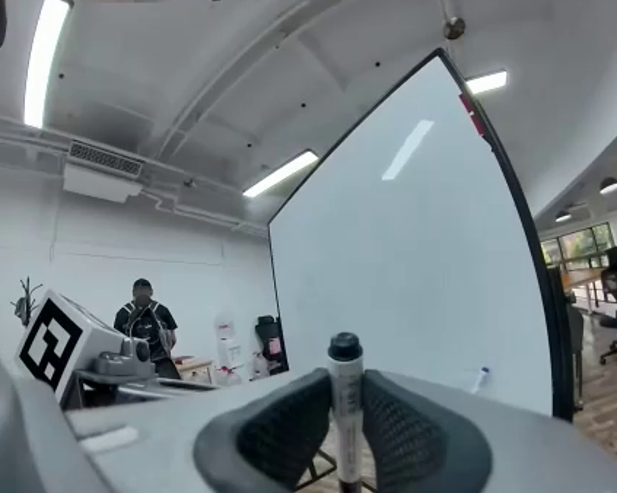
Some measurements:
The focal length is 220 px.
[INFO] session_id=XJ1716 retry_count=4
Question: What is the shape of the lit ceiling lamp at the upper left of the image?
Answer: Long and narrow

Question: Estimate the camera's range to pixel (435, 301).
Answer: 0.42 metres

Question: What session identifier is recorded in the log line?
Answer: The recorded session identifier is XJ1716.

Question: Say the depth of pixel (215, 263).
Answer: 3.99 metres

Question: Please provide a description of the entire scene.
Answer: A gripper with dark, textured fingers holds a marker with a black cap in front of a large whiteboard. To the left, a person in dark clothing stands near a white box bearing a black-and-white pattern. The room has pale walls and a white ceiling with several bright lights.

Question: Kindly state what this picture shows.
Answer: The picture shows a gripper holding a marker upright before a large blank whiteboard in an indoor workspace, with a person standing in the background.

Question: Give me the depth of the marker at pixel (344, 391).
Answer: 0.09 metres

